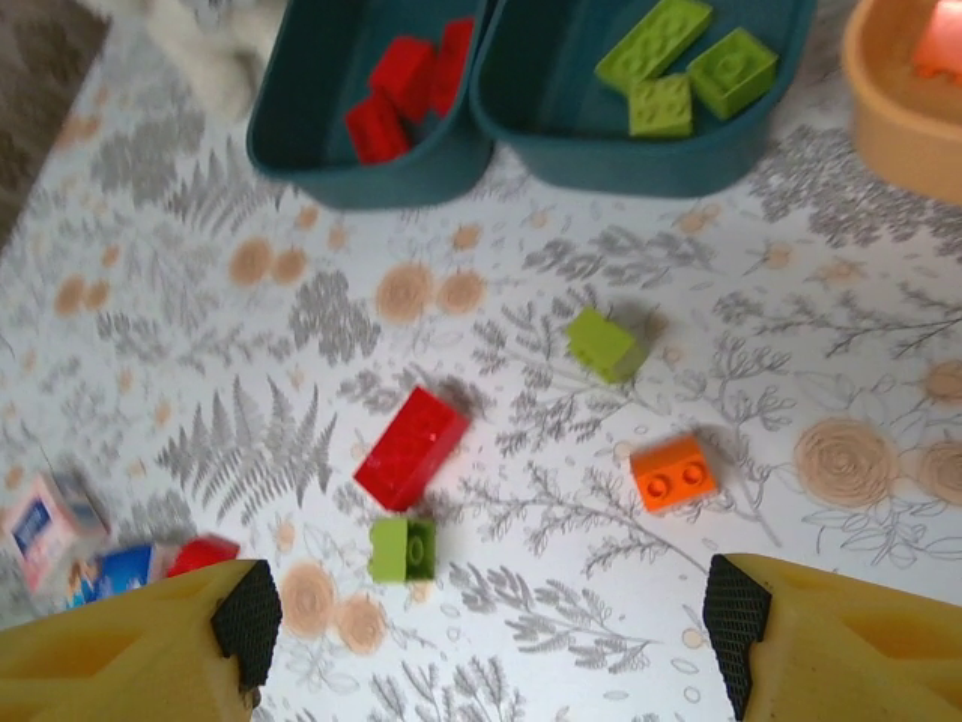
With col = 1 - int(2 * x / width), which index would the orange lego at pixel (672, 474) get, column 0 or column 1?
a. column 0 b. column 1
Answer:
a
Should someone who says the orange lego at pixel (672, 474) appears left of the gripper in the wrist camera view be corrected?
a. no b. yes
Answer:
b
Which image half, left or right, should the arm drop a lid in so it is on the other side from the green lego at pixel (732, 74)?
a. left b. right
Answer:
a
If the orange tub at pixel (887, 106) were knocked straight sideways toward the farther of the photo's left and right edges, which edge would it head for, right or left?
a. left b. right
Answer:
a
